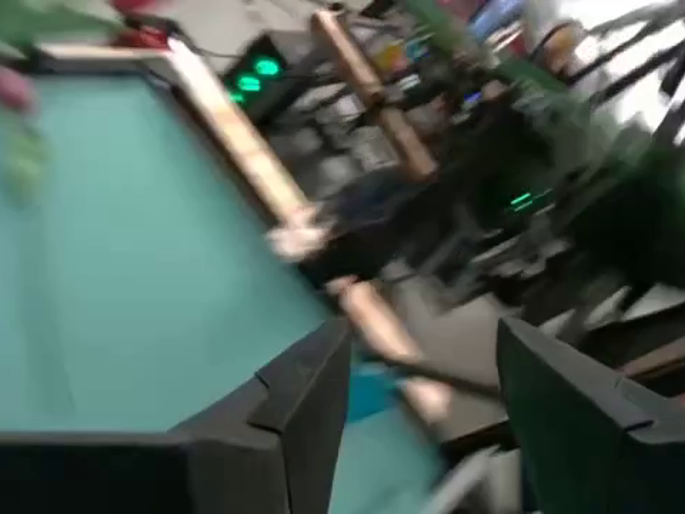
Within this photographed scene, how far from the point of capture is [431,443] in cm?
76.0

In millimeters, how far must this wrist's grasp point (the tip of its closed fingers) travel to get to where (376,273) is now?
505

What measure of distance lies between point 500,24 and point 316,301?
8.551 feet

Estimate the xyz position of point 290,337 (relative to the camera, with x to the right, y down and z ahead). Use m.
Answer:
(-0.068, 0.108, 0.629)

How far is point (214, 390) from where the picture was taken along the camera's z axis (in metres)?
0.50

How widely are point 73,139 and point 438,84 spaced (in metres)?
1.37

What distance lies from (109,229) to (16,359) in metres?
0.17

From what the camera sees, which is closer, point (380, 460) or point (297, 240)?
point (380, 460)

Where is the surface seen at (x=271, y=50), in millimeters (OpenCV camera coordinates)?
(-305, -906, 2069)

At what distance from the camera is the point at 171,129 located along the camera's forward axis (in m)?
0.66

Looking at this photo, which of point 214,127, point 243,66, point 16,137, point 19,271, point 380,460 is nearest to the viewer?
point 19,271

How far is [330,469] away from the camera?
0.08 m

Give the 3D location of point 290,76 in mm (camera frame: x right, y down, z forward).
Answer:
(-188, -667, 1735)

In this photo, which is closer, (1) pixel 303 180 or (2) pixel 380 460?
(2) pixel 380 460

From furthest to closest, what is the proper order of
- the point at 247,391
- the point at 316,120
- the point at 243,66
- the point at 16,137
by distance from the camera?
the point at 316,120 > the point at 243,66 > the point at 16,137 > the point at 247,391

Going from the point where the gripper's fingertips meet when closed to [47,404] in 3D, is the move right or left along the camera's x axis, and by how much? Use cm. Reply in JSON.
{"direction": "left", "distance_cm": 25.2}

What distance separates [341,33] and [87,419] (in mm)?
1571

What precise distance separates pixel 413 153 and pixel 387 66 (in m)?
0.42

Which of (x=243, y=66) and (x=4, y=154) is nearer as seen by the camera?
(x=4, y=154)

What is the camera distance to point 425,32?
1.97m

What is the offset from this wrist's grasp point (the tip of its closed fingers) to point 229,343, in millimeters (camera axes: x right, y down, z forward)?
(-150, 80, 441)

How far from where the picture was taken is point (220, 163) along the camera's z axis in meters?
0.70

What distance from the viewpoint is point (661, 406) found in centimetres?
6.0

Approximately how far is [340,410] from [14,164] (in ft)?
1.64

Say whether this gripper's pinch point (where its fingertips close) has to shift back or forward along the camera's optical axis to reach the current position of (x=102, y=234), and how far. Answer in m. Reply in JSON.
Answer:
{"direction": "forward", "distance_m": 0.388}

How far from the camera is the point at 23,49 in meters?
0.52

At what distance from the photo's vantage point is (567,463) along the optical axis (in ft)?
0.23
